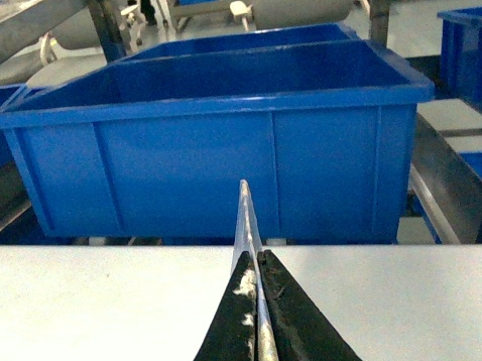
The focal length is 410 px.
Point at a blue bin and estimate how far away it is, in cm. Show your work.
Position in the image: (119, 158)
Edges: (11, 147), (412, 140)
Apparent span = √((412 - 11)² + (147 - 140)²) = 401 px
Actual span ≈ 43.5 cm
Distance from the camera = focal length · actual span / apparent span = 410 · 43.5 / 401 = 44.5 cm
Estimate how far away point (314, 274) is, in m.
0.35
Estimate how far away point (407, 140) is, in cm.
38.5
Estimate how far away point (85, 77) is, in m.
0.65
